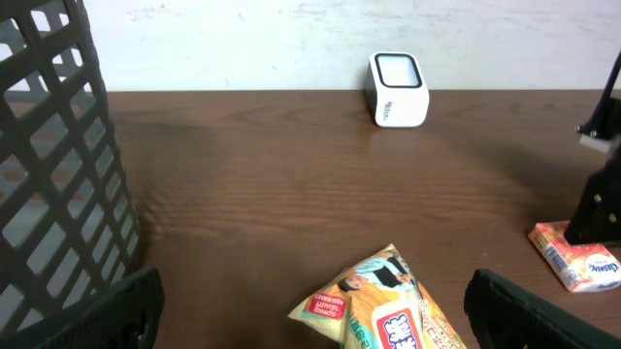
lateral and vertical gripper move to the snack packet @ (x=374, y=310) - 4.6 centimeters right, then 12.2 centimeters down
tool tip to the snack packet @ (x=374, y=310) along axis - 9.5 centimeters
